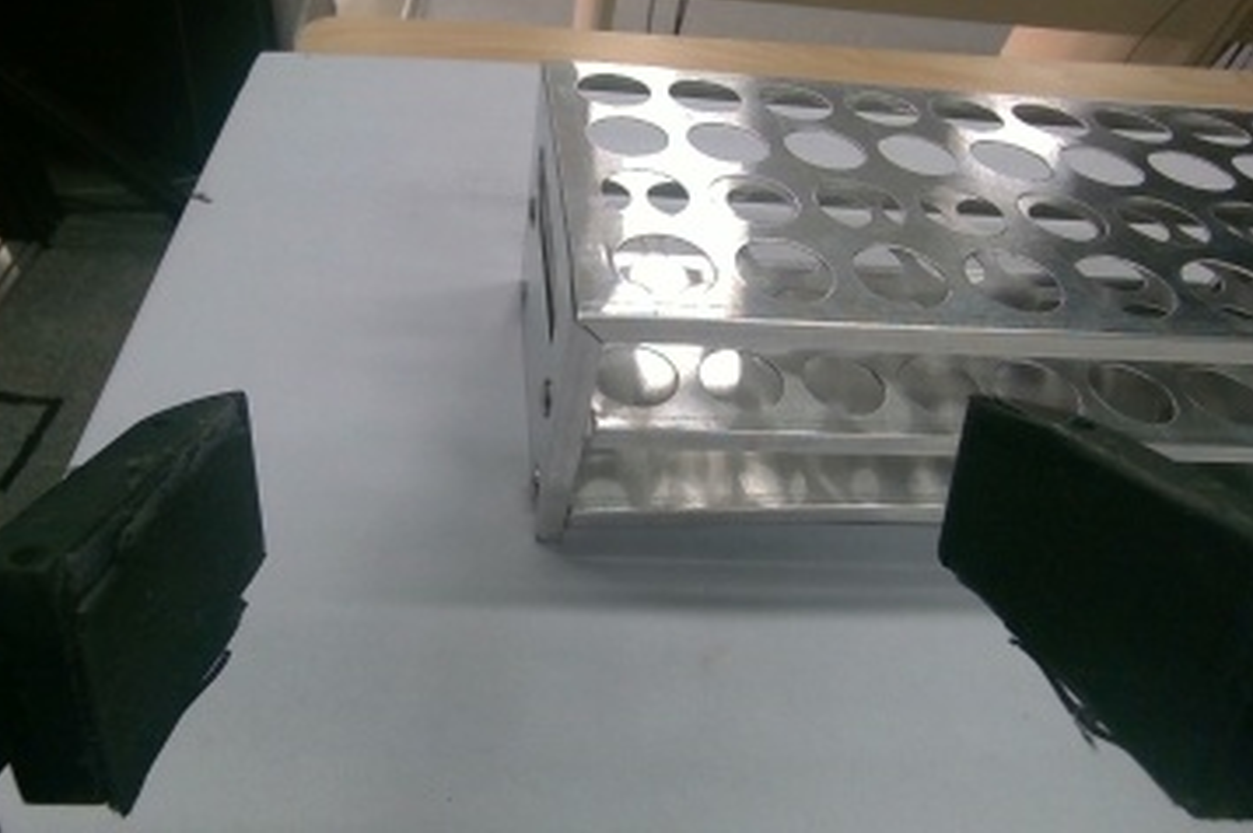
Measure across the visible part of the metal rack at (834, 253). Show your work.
Actual span ≈ 11.1 cm
Edge pixels: (894, 92), (894, 519)
Span in the image = 519 - 92 = 427 px
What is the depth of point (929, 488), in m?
0.182
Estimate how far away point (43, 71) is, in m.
1.237
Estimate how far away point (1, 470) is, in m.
0.989
